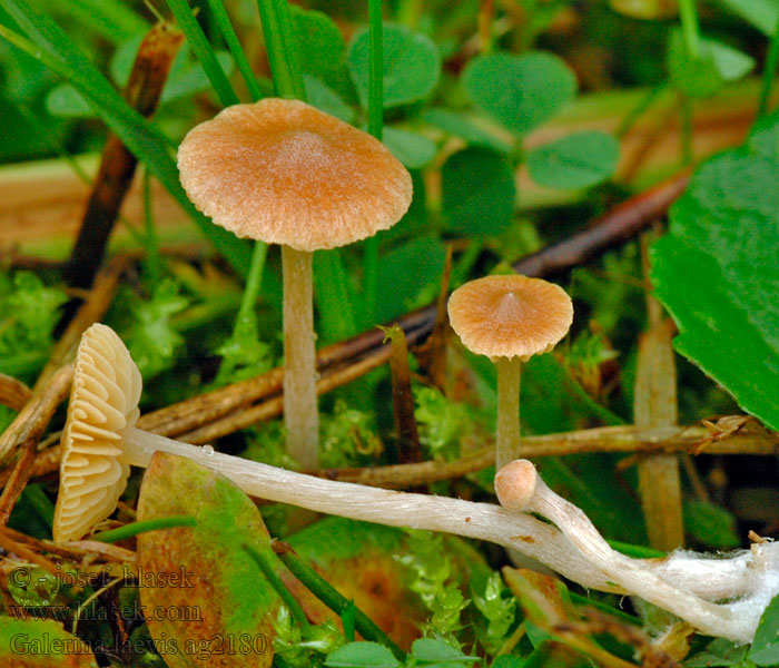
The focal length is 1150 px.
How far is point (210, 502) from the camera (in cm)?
7.0
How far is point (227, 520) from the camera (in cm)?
7.0
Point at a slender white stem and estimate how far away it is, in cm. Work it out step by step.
Location: (459, 521)
Opposite edges: (125, 445), (752, 588)
Apparent size = sqrt((752 - 125)^2 + (588 - 445)^2) = 643 px
Real size ≈ 4.1 cm
Depth = focal length * real size / apparent size = 1150 * 4.1 / 643 = 7.3 cm
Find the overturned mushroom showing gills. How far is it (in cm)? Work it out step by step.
Location: (411, 509)
Opposite edges: (71, 414), (767, 598)
Apparent size = sqrt((767 - 71)^2 + (598 - 414)^2) = 720 px
Real size ≈ 4.6 cm
Depth = focal length * real size / apparent size = 1150 * 4.6 / 720 = 7.3 cm
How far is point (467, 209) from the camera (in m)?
0.10
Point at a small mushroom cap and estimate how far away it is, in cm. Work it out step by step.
Location: (292, 176)
Opposite edges: (178, 154), (410, 198)
Apparent size = sqrt((410 - 178)^2 + (198 - 154)^2) = 236 px
Real size ≈ 1.4 cm
Depth = focal length * real size / apparent size = 1150 * 1.4 / 236 = 6.8 cm
